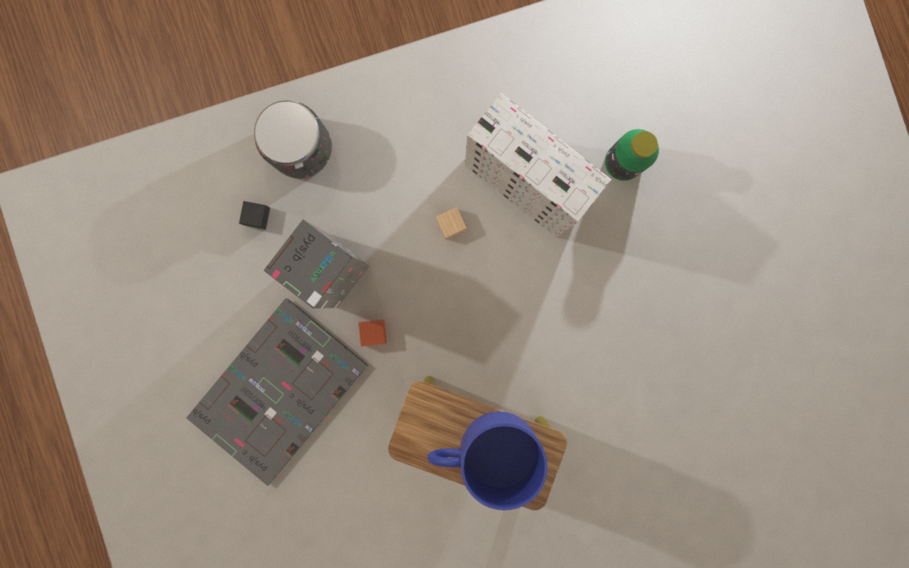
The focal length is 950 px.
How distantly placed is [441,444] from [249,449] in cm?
28.9

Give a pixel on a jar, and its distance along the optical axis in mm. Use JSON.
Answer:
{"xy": [292, 139], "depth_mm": 1153}

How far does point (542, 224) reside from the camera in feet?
4.059

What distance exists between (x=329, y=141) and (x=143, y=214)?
26.8cm

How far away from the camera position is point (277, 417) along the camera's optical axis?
124.1cm

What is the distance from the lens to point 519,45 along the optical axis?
1266 mm

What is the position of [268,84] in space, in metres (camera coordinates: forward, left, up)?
(1.996, 0.391, 0.418)

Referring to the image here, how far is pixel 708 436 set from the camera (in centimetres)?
125.5

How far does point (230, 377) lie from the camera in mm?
1242

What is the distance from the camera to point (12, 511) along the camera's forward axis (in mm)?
1975

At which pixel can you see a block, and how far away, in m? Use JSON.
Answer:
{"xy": [372, 333], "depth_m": 1.226}

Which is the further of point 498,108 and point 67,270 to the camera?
point 67,270

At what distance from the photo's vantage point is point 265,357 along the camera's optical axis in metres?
1.243

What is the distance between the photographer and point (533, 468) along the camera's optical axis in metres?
1.082

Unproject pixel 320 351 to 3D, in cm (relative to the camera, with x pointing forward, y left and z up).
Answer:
(124.3, 17.5, -8.8)

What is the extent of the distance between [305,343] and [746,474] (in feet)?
1.985

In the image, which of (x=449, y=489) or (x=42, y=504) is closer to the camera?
(x=449, y=489)

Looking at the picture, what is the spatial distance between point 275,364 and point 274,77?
0.938 meters
